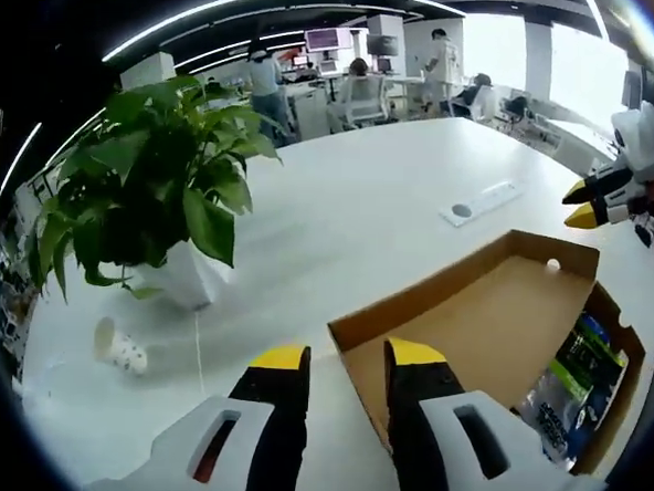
The distance from the camera to the spot at pixel (456, 79) exceeds that to the spot at pixel (508, 338) by 219.3 cm.
Between the spot at pixel (277, 113) and the spot at pixel (502, 98), the more distant from the lens is the spot at pixel (502, 98).
The distance from the camera to the spot at pixel (436, 364) is 7.7 cm.
The direct distance between the spot at pixel (277, 113) and the spot at pixel (502, 98) works out to 415.6 cm.
The spot at pixel (474, 347) has a depth from the camera of 17.3 cm.
The spot at pixel (371, 382) sits 17.9 cm from the camera.
